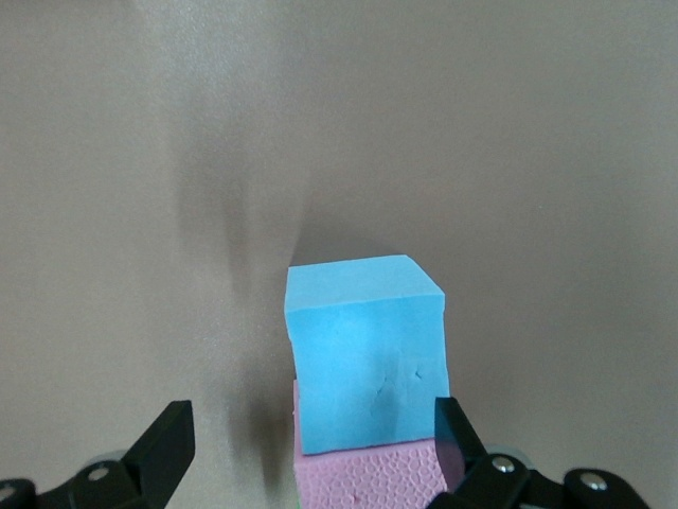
Is the light blue block at [366, 351] more than 25 millimetres from the gripper's fingertips in a straight line? Return a boolean.
true
Relative to the gripper, is the pink block at [371, 483] on the right or the left in this photo?
right
which way does the light blue block at [366, 351] move in the image to get to the pink block at [371, 483], up or down?
down
